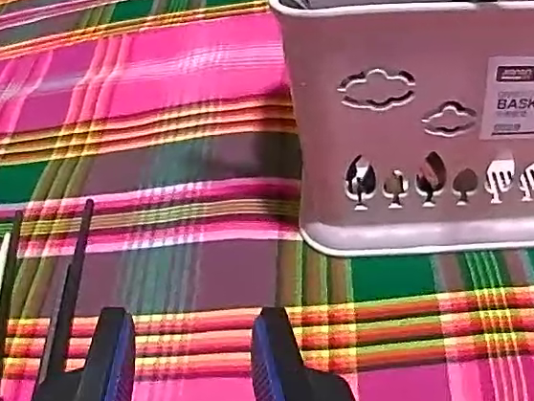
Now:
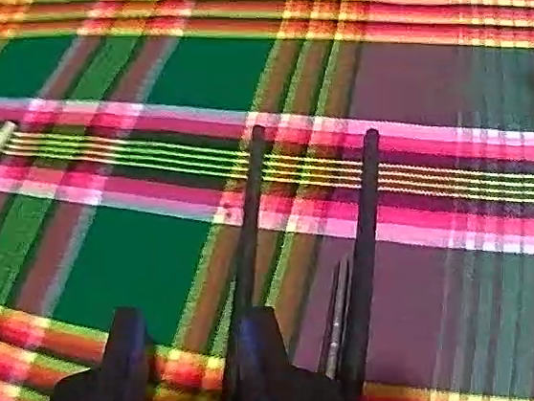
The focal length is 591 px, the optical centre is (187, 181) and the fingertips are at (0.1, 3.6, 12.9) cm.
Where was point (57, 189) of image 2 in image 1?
out of view
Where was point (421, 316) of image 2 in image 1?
[104, 285]
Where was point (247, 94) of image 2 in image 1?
[29, 192]
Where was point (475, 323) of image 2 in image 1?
[131, 288]
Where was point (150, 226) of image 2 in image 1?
out of view
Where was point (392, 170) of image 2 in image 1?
[99, 218]
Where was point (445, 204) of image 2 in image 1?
[124, 230]
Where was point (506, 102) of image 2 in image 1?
[171, 171]
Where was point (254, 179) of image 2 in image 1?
[27, 235]
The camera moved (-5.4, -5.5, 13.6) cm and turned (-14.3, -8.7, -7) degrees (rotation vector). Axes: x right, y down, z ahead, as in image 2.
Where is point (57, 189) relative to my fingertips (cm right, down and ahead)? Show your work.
In image 1: out of view, so can't triangulate
Depth ≈ 18.3 cm
Right of the camera = (x - centre x) × depth / focal length = (57 - 187) × 18.3 / 591 = -4.0 cm
Down from the camera = (y - centre y) × depth / focal length = (189 - 181) × 18.3 / 591 = 0.2 cm
From the fingertips = (right, down, depth) - fingertips = (-4.0, 0.2, 18.3) - (0.1, 3.6, 12.9) = (-4.1, -3.4, 5.4) cm
Is that point where the fingertips would close? no
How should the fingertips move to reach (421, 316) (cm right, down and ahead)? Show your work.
In image 1: (104, 285)
Lens distortion: too large to triangulate
Depth ≈ 13.0 cm
Right of the camera ≈ 5.5 cm
Down from the camera ≈ 3.2 cm
From the fingertips = (right, down, depth) - fingertips = (5.5, 3.2, 13.0) - (0.1, 3.6, 12.9) = (5.4, -0.4, 0.1) cm
Is that point where the fingertips would close? no
